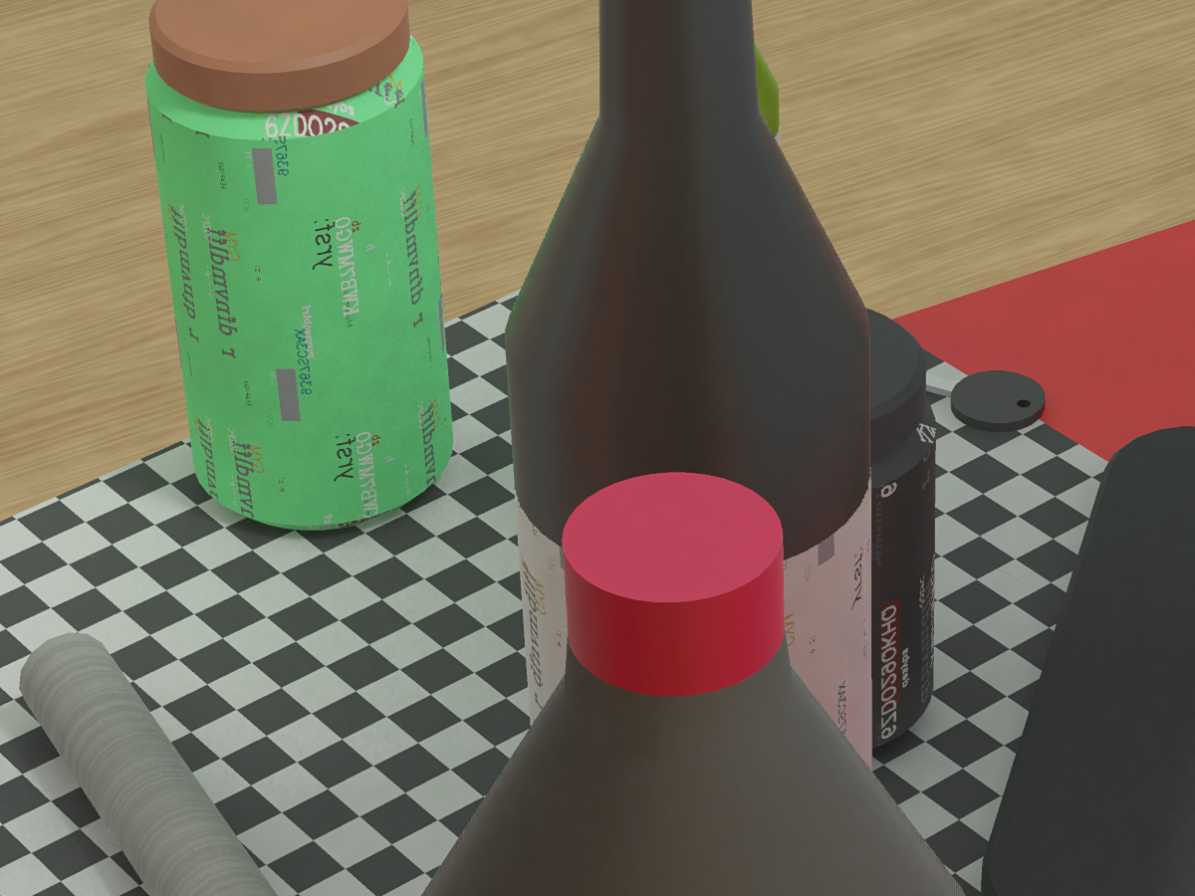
**Which has more distance from the camera: the jar at pixel (x=302, y=254) or the spot at pixel (x=888, y=106)? Answer in a sentence.**
The spot at pixel (x=888, y=106) is further.

**Need the farther of the spot at pixel (x=638, y=595) and the spot at pixel (x=403, y=824) from the camera. Answer in a sentence.**
The spot at pixel (x=403, y=824), it's more distant.

**the depth at the key at pixel (x=992, y=399) in millimeters? Tell me briefly.**
Depth: 1082mm.

